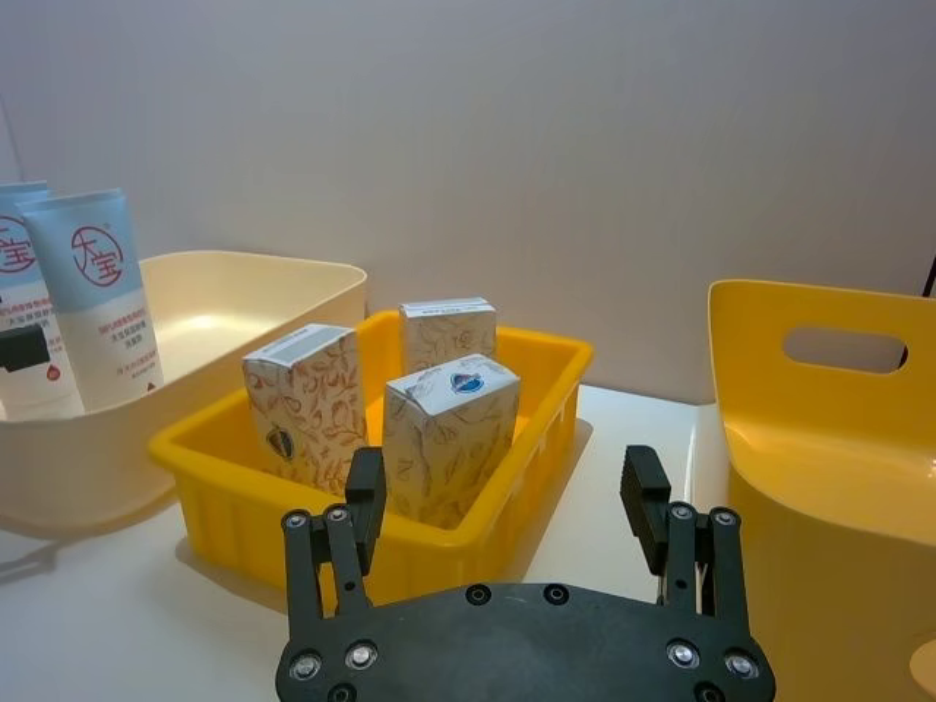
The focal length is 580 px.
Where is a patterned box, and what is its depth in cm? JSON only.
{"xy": [303, 379], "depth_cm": 30.8}
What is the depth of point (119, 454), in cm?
31.7
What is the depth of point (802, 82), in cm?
38.7
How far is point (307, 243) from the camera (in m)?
0.597
